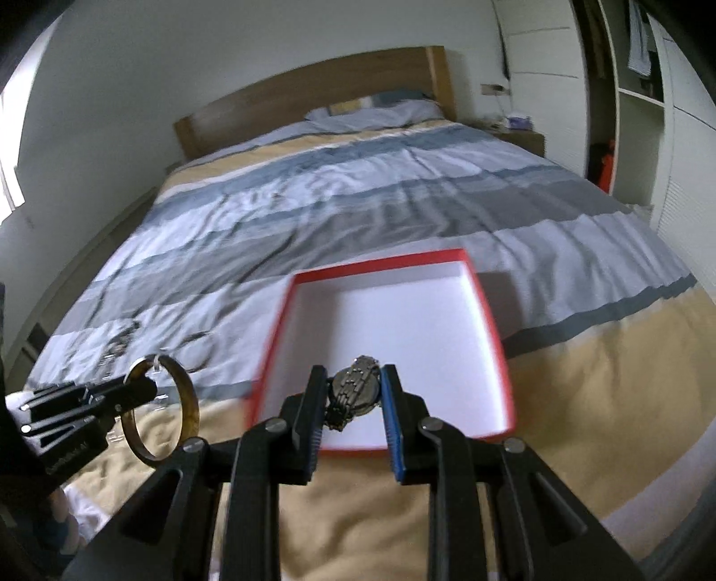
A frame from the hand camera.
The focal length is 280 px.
How far away does point <241, 160> sit from the point where this was shot?
A) 1.20 metres B) 0.80 metres
A)

Which is nearer in depth, the silver metal watch at <355, 391> or point <397, 294>?
A) the silver metal watch at <355, 391> B) point <397, 294>
A)

How much is the distance from point <546, 154> to the wooden headboard at <313, 103>?
A) 3.07 metres B) 1.49 metres C) 0.35 metres D) 0.72 metres
B)

